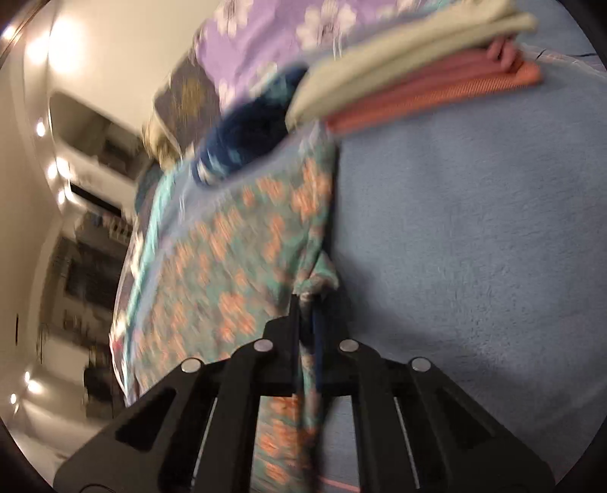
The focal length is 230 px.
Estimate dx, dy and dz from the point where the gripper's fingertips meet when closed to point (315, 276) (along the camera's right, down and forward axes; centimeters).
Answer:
(0.5, -1.8, -0.8)

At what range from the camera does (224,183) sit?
400mm

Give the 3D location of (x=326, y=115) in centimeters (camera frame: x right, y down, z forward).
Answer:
(1.8, -10.4, 17.4)

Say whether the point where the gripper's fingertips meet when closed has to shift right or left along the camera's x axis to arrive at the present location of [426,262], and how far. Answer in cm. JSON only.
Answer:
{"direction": "right", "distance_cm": 5.5}

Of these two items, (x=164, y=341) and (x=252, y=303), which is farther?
(x=164, y=341)

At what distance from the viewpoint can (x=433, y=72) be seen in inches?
4.22

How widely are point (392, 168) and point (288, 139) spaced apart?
190mm

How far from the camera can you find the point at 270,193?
0.705ft

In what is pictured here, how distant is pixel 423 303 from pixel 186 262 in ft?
1.104

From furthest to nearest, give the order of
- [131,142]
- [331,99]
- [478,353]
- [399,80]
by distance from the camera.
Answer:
[131,142] > [331,99] > [399,80] > [478,353]

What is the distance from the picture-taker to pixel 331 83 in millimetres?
152

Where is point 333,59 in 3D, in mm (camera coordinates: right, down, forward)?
(30, -191, 189)

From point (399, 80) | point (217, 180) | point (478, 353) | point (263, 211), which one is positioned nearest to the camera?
point (478, 353)

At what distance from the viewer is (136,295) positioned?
0.637 meters

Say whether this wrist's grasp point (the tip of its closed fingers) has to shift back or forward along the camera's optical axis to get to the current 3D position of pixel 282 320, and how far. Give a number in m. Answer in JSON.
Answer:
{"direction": "back", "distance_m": 0.034}

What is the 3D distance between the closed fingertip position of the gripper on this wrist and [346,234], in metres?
0.048

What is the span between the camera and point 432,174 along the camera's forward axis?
0.111m

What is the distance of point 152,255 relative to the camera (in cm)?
70.4

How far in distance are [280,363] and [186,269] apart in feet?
0.979

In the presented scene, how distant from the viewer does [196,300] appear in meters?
0.247

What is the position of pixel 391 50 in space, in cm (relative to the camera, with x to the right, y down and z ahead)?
(6.0, -13.1, 11.2)

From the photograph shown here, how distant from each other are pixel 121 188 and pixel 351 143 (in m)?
3.499

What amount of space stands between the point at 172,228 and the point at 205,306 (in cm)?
58.4

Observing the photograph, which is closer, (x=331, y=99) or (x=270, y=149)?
(x=331, y=99)

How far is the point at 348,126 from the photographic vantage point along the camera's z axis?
17.8 centimetres

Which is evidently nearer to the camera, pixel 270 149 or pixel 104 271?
pixel 270 149

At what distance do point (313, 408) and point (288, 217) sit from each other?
0.130 m
